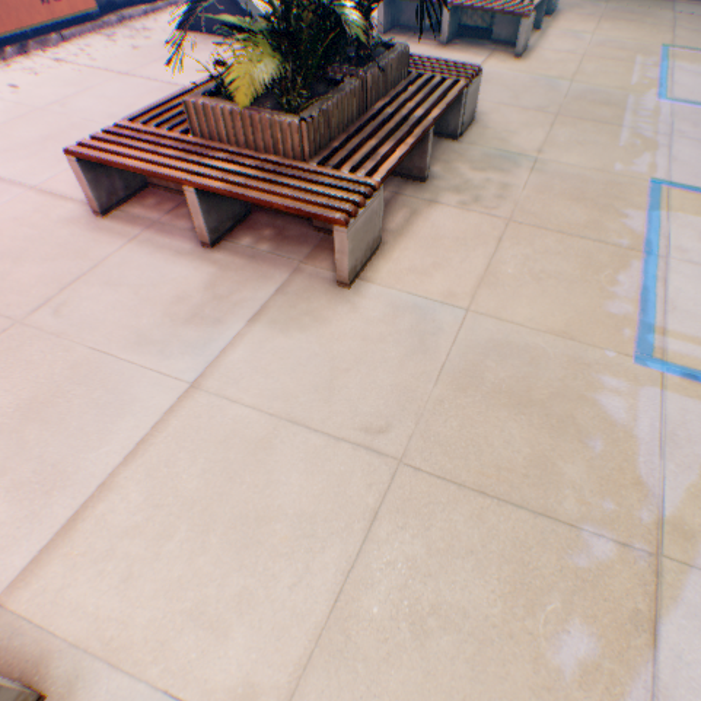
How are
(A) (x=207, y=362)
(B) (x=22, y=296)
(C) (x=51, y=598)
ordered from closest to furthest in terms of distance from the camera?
(C) (x=51, y=598) → (A) (x=207, y=362) → (B) (x=22, y=296)

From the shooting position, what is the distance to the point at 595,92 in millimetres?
7159

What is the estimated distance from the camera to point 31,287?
158 inches

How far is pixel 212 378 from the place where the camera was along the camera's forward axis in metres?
3.27

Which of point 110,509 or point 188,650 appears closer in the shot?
point 188,650

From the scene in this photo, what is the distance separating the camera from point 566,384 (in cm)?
314

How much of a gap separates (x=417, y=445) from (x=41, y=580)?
2.07 meters

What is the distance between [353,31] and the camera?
3683 mm

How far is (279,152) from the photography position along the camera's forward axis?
4.24 meters

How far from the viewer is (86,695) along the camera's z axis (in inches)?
78.6

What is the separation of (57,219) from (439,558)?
457 centimetres

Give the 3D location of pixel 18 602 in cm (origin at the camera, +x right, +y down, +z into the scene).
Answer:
(-158, 122, 229)

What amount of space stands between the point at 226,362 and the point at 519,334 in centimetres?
218

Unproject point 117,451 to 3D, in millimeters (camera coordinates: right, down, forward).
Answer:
(-1381, 615, 2880)

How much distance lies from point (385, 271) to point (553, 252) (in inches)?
62.5

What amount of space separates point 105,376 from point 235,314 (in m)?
0.99

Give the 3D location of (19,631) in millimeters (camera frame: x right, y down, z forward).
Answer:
(-1522, 1311, 2195)

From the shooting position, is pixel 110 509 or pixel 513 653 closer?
pixel 513 653

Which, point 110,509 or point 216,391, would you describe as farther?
point 216,391

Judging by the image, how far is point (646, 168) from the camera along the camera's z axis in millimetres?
5417

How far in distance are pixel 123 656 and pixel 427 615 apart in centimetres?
140

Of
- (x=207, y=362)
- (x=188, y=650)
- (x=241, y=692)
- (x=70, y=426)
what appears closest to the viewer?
(x=241, y=692)

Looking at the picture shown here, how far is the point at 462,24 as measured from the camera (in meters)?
8.93
